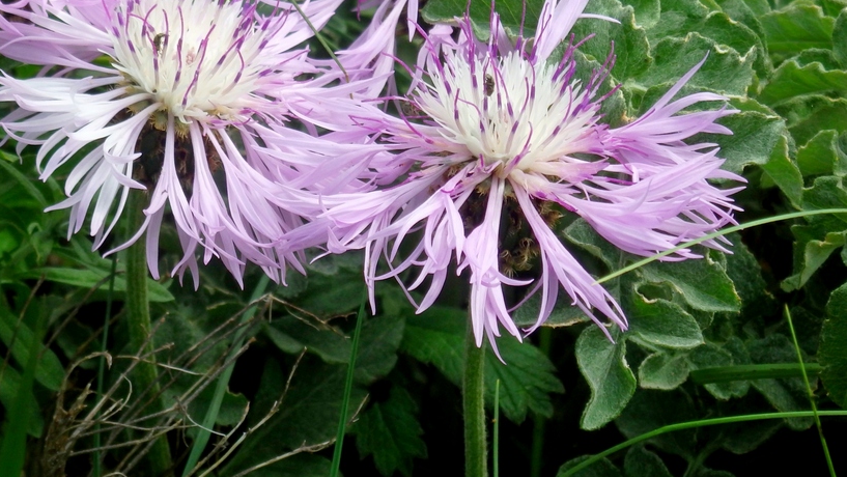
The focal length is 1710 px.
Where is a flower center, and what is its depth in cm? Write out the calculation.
Pixel: (511, 111)
Edge pixels: (428, 85), (595, 144)
Size in the image = sqrt((595 - 428)^2 + (144 - 85)^2) = 177 px
Actual size: about 2.3 cm
Depth = focal length * actual size / size in the image = 1710 * 2.3 / 177 = 22.2 cm
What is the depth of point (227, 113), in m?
0.23
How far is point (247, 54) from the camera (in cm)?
23.6
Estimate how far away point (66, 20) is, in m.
0.23
